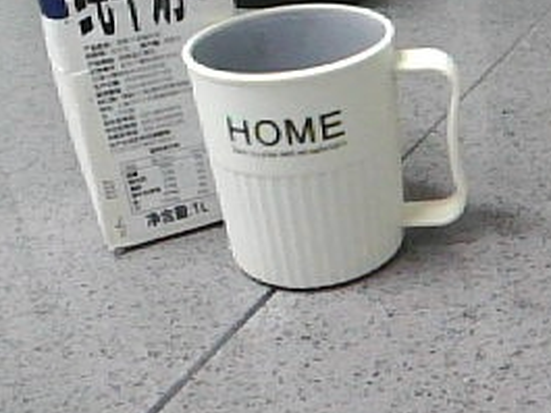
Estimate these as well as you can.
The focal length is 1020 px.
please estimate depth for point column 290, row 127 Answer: roughly 38.2 cm
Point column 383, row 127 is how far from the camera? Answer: roughly 39.8 cm
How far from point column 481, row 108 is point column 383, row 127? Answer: roughly 17.2 cm
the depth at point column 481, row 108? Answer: roughly 55.3 cm
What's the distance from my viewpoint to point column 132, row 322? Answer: roughly 42.3 cm
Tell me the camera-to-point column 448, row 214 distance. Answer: roughly 43.3 cm
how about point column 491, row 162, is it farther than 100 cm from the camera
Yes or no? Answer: no
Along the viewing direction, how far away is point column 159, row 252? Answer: roughly 47.0 cm
